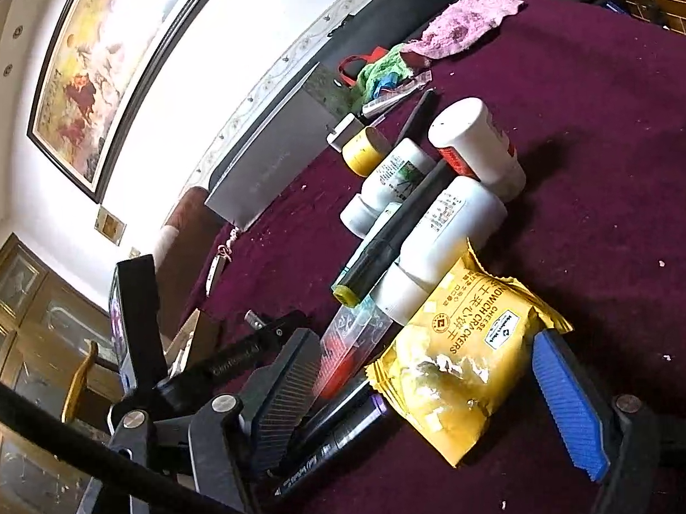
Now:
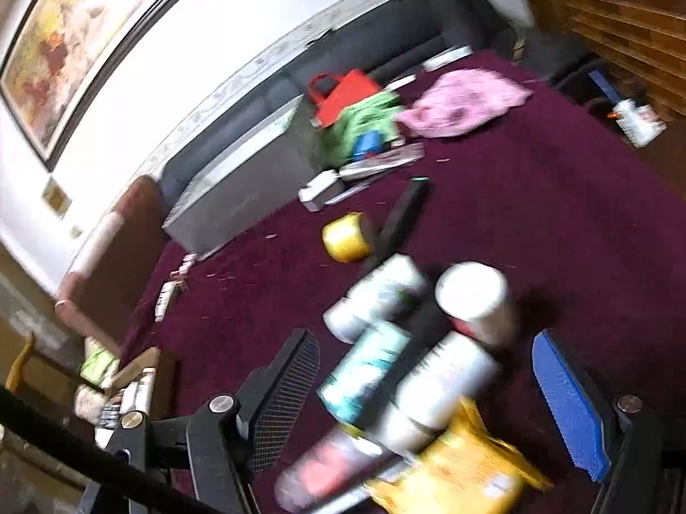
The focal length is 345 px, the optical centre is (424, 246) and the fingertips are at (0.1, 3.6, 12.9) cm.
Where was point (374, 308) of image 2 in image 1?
[382, 191]
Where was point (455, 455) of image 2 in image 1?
[455, 299]
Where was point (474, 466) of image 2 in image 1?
[476, 310]
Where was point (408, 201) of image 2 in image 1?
[417, 108]
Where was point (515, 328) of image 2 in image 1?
[521, 173]
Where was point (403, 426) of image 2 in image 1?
[403, 284]
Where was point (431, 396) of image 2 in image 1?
[429, 241]
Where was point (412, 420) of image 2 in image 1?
[413, 277]
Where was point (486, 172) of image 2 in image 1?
[489, 70]
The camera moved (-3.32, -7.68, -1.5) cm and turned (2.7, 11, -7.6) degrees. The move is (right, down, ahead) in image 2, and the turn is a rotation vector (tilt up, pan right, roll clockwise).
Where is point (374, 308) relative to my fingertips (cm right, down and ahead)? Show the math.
Match in image 1: (382, 191)
Lens distortion: small
Without the rotation = (382, 191) rotated by (-2.7, -11, 7.6) degrees = (320, 196)
Parallax in y = 196 - 308 = -112 px
Pixels from centre = 196 - 246 = -50 px
Depth = (focal length · move down - pixels from centre · move ahead) / parallax = (345 · (-7.68) - (-50) · (-1.5)) / (-112) = (-2649.6 - 75) / (-112) = -2724.6 / (-112) = 24.3 cm
Right of the camera = (x - centre x) · depth / focal length = (374 - 424) · 24.3 / 345 = -3.5 cm
Down from the camera = (y - centre y) · depth / focal length = (308 - 246) · 24.3 / 345 = 4.4 cm
Offset = (right, down, depth) - fingertips = (-3.5, 4.4, 24.3) - (0.1, 3.6, 12.9) = (-3.6, 0.8, 11.4) cm
Between the fingers? no
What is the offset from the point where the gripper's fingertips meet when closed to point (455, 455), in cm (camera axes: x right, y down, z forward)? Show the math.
Match in image 1: (455, 299)
Lens distortion: too large to triangulate
Estimated depth ≈ 14.8 cm
Right of the camera ≈ 1.6 cm
Down from the camera ≈ 10.4 cm
Offset = (right, down, depth) - fingertips = (1.6, 10.4, 14.8) - (0.1, 3.6, 12.9) = (1.5, 6.8, 1.9) cm
Between the fingers? no
